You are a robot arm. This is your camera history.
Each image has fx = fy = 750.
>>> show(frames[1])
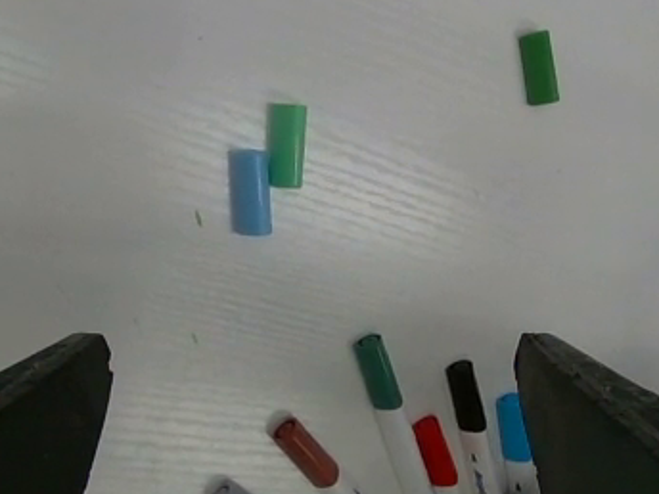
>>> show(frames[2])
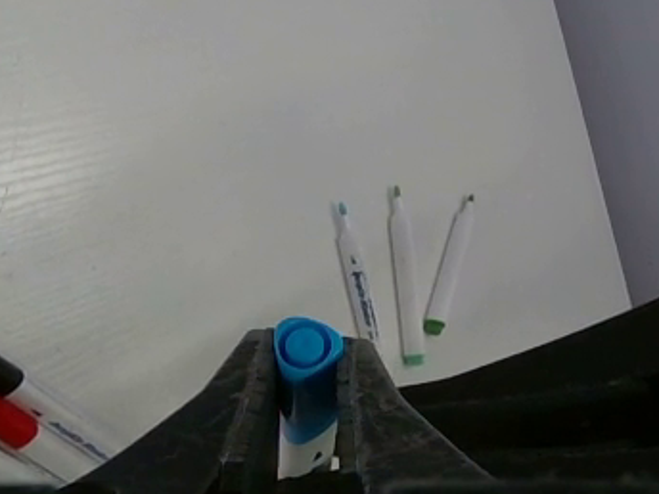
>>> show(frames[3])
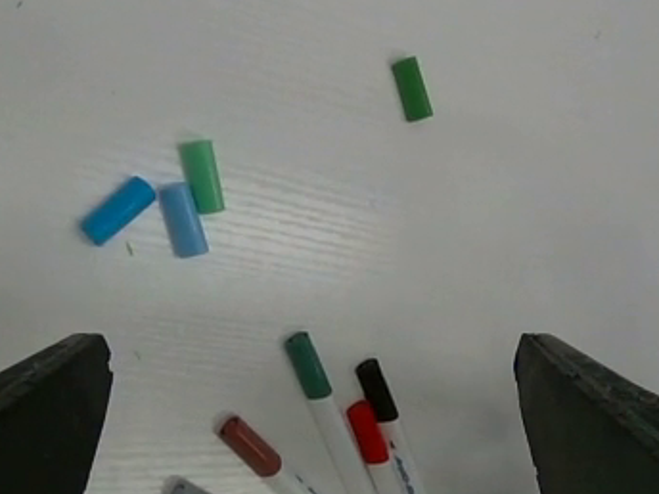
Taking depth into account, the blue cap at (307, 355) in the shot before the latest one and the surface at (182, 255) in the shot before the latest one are 23.9cm apart.
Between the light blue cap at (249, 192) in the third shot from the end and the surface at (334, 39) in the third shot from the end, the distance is 6.6cm.
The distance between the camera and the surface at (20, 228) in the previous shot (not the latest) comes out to 30.0cm.
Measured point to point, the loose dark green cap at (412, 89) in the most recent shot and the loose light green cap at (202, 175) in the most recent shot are 11.7cm apart.
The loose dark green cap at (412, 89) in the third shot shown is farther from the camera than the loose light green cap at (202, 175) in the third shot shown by 5.4cm.
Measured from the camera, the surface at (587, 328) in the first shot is 35.4cm away.
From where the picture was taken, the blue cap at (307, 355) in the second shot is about 12.5cm away.
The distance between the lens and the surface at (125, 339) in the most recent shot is 30.3cm.
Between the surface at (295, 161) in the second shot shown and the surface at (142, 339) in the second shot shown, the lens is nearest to the surface at (142, 339) in the second shot shown.
